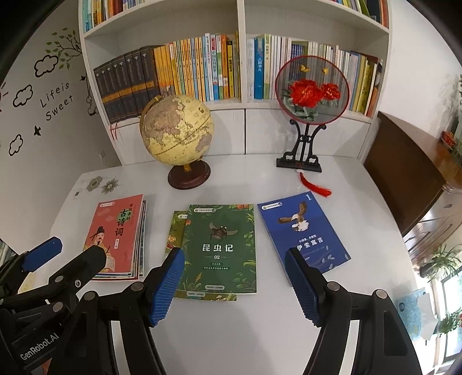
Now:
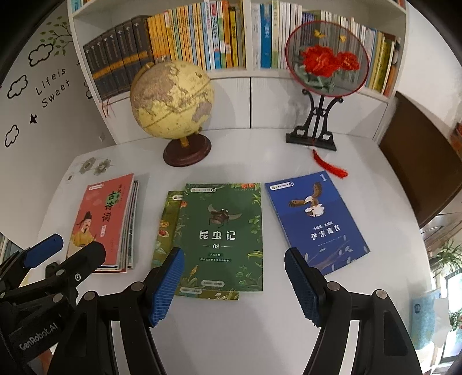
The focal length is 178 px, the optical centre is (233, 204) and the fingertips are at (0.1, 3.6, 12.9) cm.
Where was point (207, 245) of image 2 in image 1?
[209, 256]
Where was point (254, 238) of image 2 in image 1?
[249, 249]
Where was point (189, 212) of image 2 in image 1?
[193, 229]
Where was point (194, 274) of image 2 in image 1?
[199, 280]
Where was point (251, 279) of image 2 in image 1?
[246, 283]
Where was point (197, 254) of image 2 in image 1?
[201, 264]
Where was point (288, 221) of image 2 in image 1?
[277, 235]
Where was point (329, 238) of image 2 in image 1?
[312, 248]
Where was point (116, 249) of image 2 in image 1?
[130, 259]
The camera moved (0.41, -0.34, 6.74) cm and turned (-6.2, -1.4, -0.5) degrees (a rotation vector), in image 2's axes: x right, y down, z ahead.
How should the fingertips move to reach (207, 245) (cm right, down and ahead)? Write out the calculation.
Same point in image 1: (209, 256)
Lens distortion: too large to triangulate
Depth by eye ≈ 31.4 cm
Right of the camera ≈ -4.7 cm
Down from the camera ≈ 7.5 cm
Offset = (right, down, depth) - fingertips = (-4.7, 7.5, 31.4) - (0.1, 3.6, 12.9) = (-4.8, 3.9, 18.5) cm
Is that point where the fingertips would close? no
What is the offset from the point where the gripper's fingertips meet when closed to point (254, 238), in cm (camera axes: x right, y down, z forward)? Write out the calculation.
Same point in image 1: (249, 249)
Lens distortion: small
Without the rotation = (249, 249) rotated by (6.2, 1.4, 0.5) degrees = (253, 229)
Disparity in y = 229 - 238 = -9 px, too small to triangulate
Depth by eye ≈ 31.6 cm
Right of the camera = (x - centre x) × depth / focal length = (254 - 233) × 31.6 / 178 = 3.7 cm
Down from the camera = (y - centre y) × depth / focal length = (238 - 204) × 31.6 / 178 = 6.0 cm
Offset = (right, down, depth) - fingertips = (3.7, 6.0, 31.6) - (0.1, 3.6, 12.9) = (3.6, 2.4, 18.7) cm
Is that point where the fingertips would close? no
